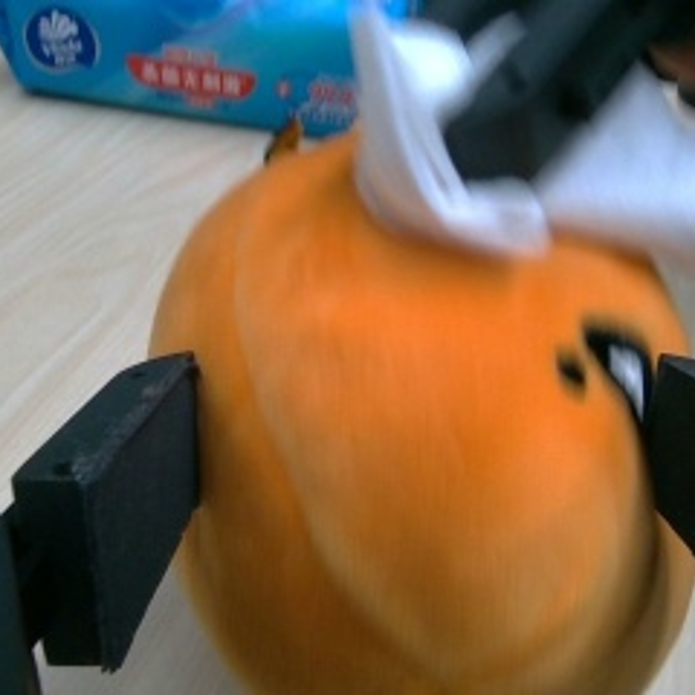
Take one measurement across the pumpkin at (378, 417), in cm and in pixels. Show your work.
True size ≈ 6.1 cm
Endpoints: (201, 424), (632, 408)
Apparent size = √((632 - 201)² + (424 - 408)²) = 431 px
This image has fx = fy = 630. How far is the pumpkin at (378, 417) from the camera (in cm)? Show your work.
Depth = focal length · true size / apparent size = 630 · 6.1 / 431 = 8.9 cm
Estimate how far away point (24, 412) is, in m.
0.189
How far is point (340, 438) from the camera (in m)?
0.089
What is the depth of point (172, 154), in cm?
29.3
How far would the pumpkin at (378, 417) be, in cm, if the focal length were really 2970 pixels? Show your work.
Depth = focal length · true size / apparent size = 2970 · 6.1 / 431 = 42.0 cm
